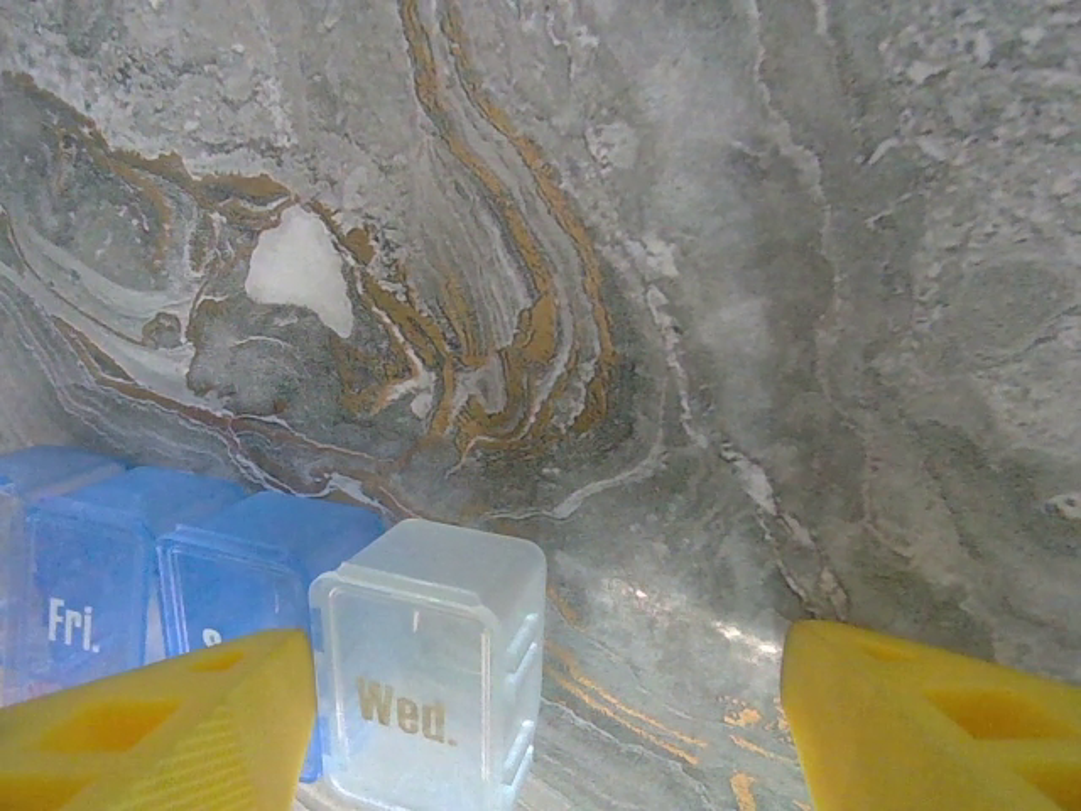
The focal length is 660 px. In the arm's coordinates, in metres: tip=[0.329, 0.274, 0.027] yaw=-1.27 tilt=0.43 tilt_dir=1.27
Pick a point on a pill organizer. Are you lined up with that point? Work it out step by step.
Pill organizer: at (429, 620)
Going straight down, the gripper lands at: (550, 656)
Error right in the image ≈ -0.013 m
Error up in the image ≈ 0.009 m
Image right, in the arm's axes = (cos(yaw), sin(yaw)) = (cos(-1.27), sin(-1.27)) = (0.296, -0.955)
Image up, in the arm's axes = (-sin(yaw), cos(yaw)) = (0.955, 0.296)
Move = error right × image right + error up × image up = -0.013 × (0.296, -0.955) + 0.009 × (0.955, 0.296) = (0.005, 0.015) m
New position = tip + move = (0.329, 0.274) + (0.005, 0.015) = (0.334, 0.289) m
Length of the move = √(0.005² + 0.015²) = 0.016 m
Lined up (within 0.02 m)? 0.016 < 0.02, so yes
